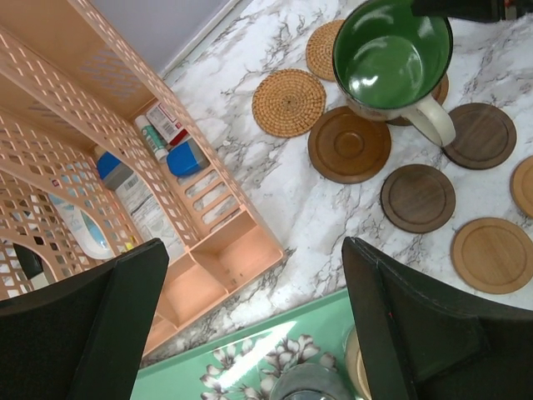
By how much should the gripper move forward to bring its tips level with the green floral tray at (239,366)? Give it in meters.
0.027 m.
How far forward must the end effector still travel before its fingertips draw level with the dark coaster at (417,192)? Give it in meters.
0.194 m.
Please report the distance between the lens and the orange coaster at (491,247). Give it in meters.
0.384 m.
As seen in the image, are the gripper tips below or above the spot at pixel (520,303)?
Above.
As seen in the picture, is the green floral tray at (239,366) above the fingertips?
No.
